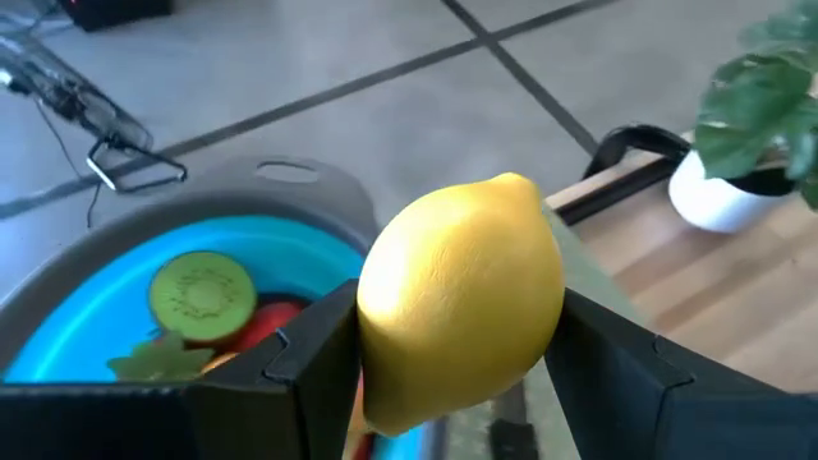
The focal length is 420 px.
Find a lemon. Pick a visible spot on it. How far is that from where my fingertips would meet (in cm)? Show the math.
Where the fingertips would meet: pixel (450, 305), depth: about 11.0 cm
Lemon: pixel (462, 288), depth: about 7.7 cm
Forward = object depth - fingertip depth = 7.7 - 11.0 = -3.3 cm
Right of the fingertips: about -0.1 cm
Down from the fingertips: about -0.9 cm
Distance = sqrt(forward^2 + right^2 + down^2) = sqrt((-3.3)^2 + (-0.1)^2 + (-0.9)^2) = 3.4 cm
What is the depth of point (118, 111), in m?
1.481
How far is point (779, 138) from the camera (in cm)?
30.9
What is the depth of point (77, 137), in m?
1.711
